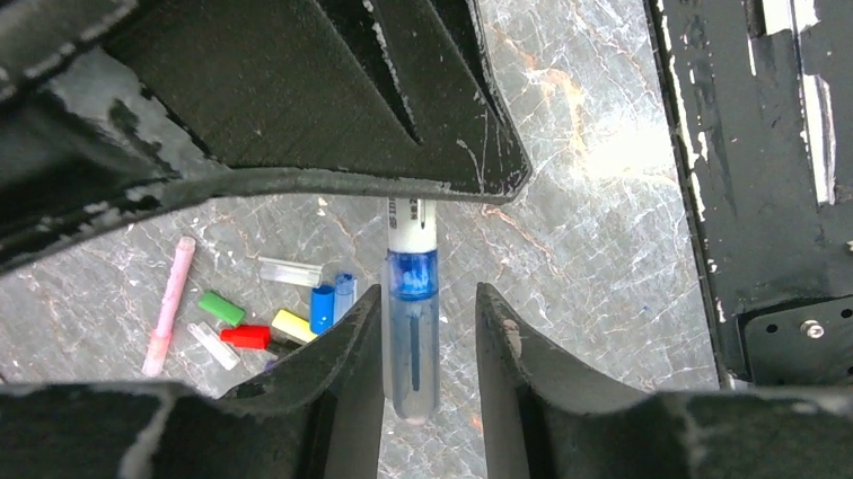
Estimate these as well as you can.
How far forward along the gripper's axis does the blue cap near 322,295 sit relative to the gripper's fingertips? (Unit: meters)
Ignoring sideways offset, the blue cap near 322,295 is ahead of the fingertips along the tool axis by 0.092 meters.
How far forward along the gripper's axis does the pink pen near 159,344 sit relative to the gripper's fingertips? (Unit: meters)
Ignoring sideways offset, the pink pen near 159,344 is ahead of the fingertips along the tool axis by 0.084 meters.
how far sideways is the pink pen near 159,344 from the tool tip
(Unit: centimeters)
The side offset from the fingertips to the pink pen near 159,344 works out to 20.2 centimeters left.
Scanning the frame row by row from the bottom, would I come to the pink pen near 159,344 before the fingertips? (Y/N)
Y.
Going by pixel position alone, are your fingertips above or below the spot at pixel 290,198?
In the picture, the fingertips are below the spot at pixel 290,198.
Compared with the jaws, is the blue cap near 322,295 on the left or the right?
The blue cap near 322,295 is positioned to the gripper's left.
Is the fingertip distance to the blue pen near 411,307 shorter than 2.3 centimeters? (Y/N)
N.
